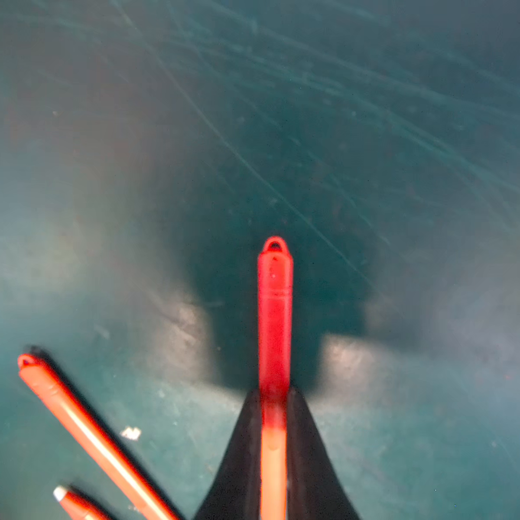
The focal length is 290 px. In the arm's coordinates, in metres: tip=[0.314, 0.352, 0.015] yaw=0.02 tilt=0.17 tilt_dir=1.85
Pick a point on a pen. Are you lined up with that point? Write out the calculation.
Pen: pixel (69, 499)
Spot straight below the gripper: (269, 409)
Offset right in the picture ≈ -0.076 m
Offset up in the picture ≈ -0.043 m
Picture right, in the arm's axes = (cos(yaw), sin(yaw)) = (cos(0.02), sin(0.02)) = (1.000, 0.020)
Picture up, in the arm's axes = (-sin(yaw), cos(yaw)) = (-0.020, 1.000)
Move = offset right * picture right + offset up * picture up = -0.076 * (1.000, 0.020) + (-0.043) * (-0.020, 1.000) = (-0.075, -0.045) m
New position = tip + move = (0.314, 0.352) + (-0.075, -0.045) = (0.239, 0.307) m
Distance to move = sqrt((-0.075)^2 + (-0.045)^2) = 0.087 m
Lined up (within 0.02 m)? 0.087 >= 0.02, so no
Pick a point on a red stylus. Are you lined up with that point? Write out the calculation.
Red stylus: pixel (274, 258)
Spot straight below the gripper: (269, 409)
Offset right in the picture ≈ 0.002 m
Offset up in the picture ≈ 0.050 m
Picture right, in the arm's axes = (cos(yaw), sin(yaw)) = (cos(0.02), sin(0.02)) = (1.000, 0.020)
Picture up, in the arm's axes = (-sin(yaw), cos(yaw)) = (-0.020, 1.000)
Move = offset right * picture right + offset up * picture up = 0.002 * (1.000, 0.020) + 0.050 * (-0.020, 1.000) = (0.001, 0.050) m
New position = tip + move = (0.314, 0.352) + (0.001, 0.050) = (0.315, 0.402) m
Distance to move = sqrt(0.001^2 + 0.050^2) = 0.050 m
Lined up (within 0.02 m)? 0.050 >= 0.02, so no
